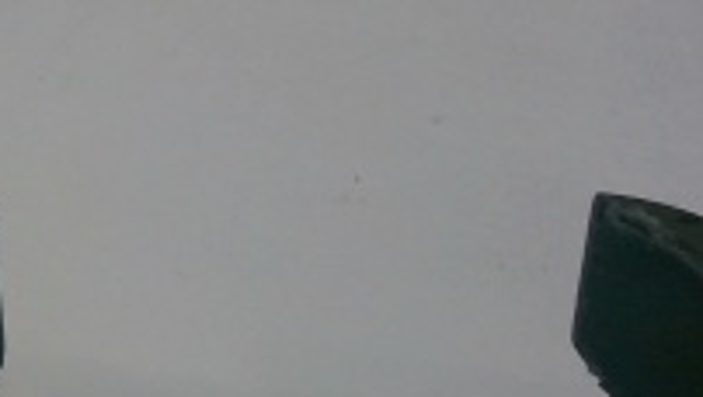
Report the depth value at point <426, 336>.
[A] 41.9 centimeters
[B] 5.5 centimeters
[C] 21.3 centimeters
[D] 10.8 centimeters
C
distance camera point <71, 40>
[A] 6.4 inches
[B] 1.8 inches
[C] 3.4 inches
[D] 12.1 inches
D
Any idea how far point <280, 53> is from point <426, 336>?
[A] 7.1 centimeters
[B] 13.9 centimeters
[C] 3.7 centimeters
B
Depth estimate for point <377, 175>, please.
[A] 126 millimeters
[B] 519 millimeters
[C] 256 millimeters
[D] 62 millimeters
C
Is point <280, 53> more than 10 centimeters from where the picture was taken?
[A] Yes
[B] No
A
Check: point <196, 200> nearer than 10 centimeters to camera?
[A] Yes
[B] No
B
